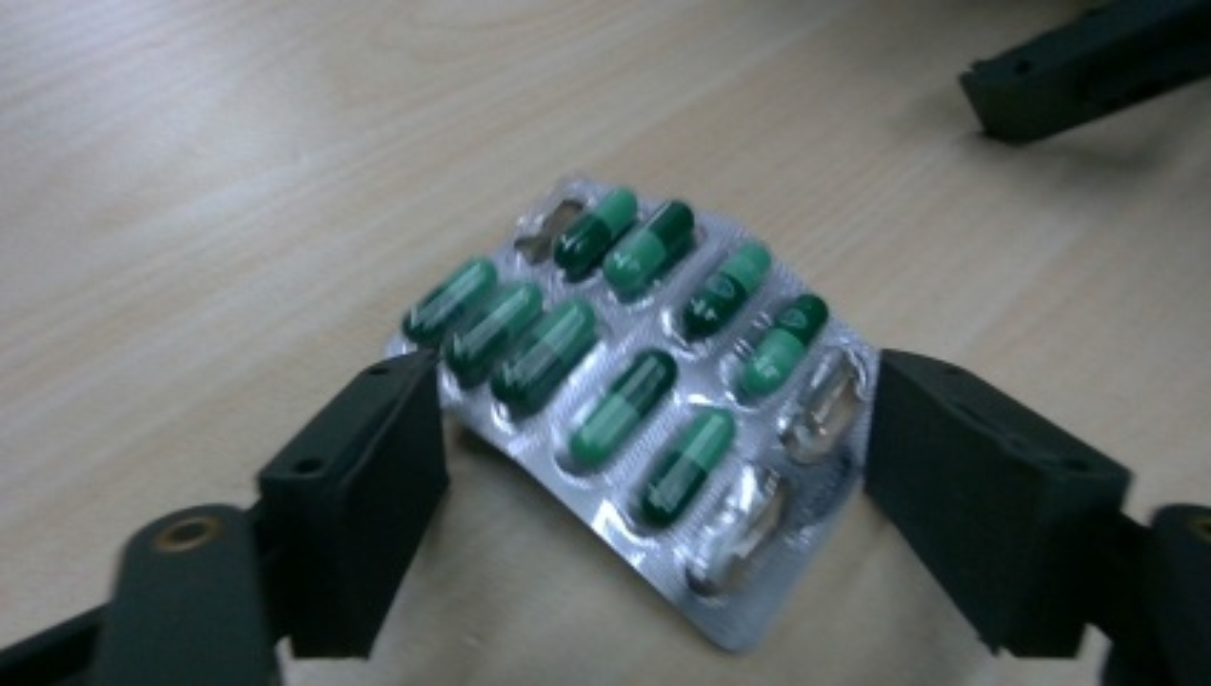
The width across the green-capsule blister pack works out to 7.9 cm.
